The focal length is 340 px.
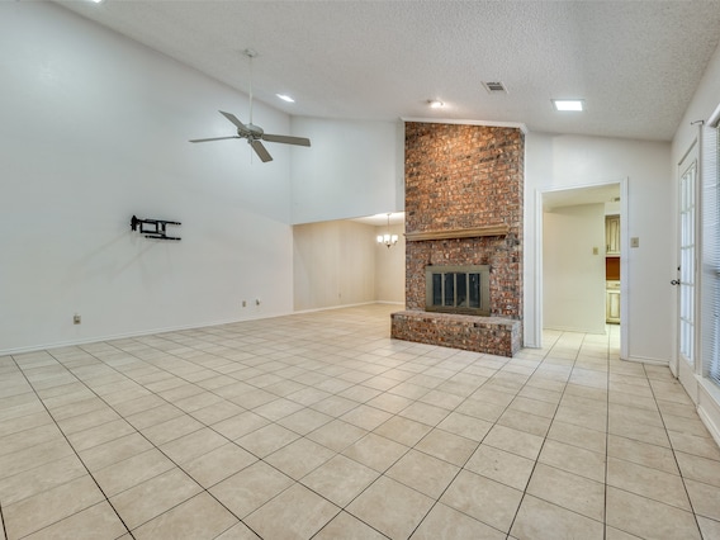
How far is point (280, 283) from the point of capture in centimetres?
796

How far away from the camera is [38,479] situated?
186cm

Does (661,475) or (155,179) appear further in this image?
(155,179)

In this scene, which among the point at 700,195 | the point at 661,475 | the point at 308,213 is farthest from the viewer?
the point at 308,213

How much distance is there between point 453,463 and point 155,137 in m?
6.51

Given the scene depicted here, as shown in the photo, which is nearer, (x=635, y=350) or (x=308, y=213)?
(x=635, y=350)

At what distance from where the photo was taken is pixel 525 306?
4.72 m

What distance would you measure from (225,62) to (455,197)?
164 inches

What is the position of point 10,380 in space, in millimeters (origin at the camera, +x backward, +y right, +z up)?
(-3455, -3526, -1121)

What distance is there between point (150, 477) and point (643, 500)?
2.56 meters

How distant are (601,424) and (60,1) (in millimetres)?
8006

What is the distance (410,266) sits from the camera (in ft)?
18.7

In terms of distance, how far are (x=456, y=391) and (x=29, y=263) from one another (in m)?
5.70

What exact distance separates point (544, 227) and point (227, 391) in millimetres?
5811

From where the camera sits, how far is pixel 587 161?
428 centimetres

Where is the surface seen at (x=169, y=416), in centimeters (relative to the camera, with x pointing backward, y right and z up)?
(-262, -147, -113)

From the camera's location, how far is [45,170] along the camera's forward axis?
4.72 m

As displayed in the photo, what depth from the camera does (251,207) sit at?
287 inches

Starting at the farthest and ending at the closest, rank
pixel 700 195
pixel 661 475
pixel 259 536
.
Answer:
pixel 700 195
pixel 661 475
pixel 259 536

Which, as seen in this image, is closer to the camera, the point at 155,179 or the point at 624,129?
the point at 624,129

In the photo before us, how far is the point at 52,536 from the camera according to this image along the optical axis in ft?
4.78

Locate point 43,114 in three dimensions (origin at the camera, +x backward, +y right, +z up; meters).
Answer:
(-4.71, -4.36, 2.14)

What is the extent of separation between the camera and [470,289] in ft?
16.5
